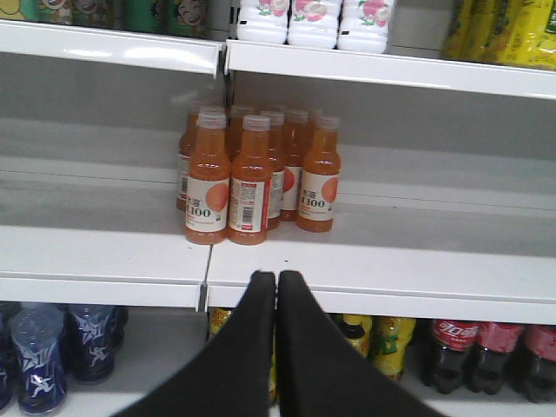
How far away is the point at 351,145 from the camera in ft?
2.848

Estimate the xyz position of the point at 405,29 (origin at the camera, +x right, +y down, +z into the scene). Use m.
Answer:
(0.233, -0.303, 0.794)

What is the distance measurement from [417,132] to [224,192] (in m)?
0.439

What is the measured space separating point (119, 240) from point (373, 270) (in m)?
0.380

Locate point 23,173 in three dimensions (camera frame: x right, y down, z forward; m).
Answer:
(-0.485, -0.041, 0.833)

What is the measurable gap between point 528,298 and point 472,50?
389 millimetres

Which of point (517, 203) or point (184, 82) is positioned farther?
point (517, 203)

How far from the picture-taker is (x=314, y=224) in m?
0.738

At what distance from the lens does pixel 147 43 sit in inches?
17.67

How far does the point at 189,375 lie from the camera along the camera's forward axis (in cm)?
6.9

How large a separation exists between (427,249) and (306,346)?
69.3 cm

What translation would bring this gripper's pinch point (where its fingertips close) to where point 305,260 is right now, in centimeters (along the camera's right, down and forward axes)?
(4.2, 6.9, 52.5)

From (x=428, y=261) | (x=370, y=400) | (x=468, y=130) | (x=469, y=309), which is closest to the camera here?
(x=370, y=400)

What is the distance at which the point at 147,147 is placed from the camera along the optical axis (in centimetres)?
84.0

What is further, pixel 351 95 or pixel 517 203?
pixel 517 203

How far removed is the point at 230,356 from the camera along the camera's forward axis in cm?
7.5

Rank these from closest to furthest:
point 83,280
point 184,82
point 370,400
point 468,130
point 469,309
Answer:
1. point 370,400
2. point 83,280
3. point 469,309
4. point 184,82
5. point 468,130

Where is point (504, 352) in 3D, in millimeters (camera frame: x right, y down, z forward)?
(409, 285, 784)

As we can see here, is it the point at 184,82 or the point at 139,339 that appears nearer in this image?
the point at 184,82

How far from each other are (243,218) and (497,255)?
43.1 centimetres

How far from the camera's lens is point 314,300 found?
3.91 inches

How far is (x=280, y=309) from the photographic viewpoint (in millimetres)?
96

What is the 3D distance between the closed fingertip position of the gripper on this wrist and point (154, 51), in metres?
0.398

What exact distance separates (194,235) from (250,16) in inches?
12.73

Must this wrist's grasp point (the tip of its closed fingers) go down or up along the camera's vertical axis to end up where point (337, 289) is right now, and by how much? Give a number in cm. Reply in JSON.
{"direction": "down", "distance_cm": 9.7}

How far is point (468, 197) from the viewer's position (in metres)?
0.914

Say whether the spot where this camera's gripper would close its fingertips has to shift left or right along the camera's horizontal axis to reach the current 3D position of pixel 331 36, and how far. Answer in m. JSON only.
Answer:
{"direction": "right", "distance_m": 0.068}
